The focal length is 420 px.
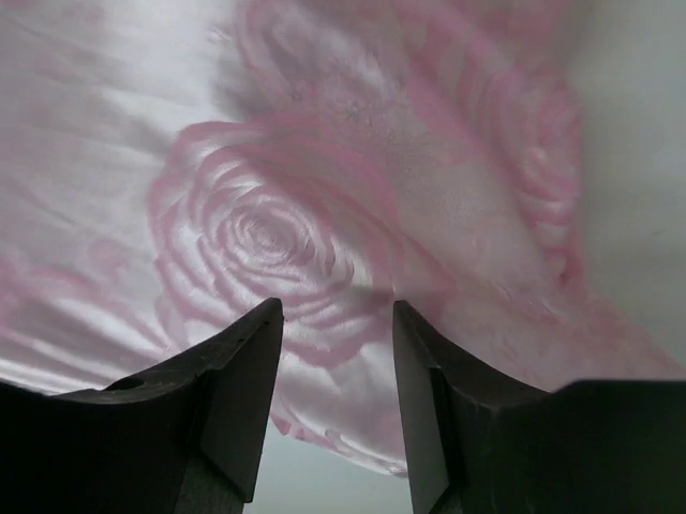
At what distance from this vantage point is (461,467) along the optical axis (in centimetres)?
6.2

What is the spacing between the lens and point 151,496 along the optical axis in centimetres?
6.2

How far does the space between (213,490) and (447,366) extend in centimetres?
5.2

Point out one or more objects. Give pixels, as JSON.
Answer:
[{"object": "large woven rose", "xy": [269, 236]}]

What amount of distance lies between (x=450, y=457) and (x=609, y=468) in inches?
1.46

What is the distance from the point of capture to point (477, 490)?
0.193ft

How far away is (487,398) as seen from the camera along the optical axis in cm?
6.6

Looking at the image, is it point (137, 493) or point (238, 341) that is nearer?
point (137, 493)

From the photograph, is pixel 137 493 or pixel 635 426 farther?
pixel 137 493

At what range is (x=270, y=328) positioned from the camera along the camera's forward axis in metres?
0.128

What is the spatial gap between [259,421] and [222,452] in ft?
0.111

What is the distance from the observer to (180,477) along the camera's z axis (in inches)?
2.63

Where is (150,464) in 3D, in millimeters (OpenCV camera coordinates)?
(-28, 29, 58)

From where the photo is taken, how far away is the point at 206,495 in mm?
78

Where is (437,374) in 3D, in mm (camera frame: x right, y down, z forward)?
(17, 23, 81)

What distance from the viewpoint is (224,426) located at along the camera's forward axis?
85 millimetres

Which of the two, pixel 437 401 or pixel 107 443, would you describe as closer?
pixel 107 443
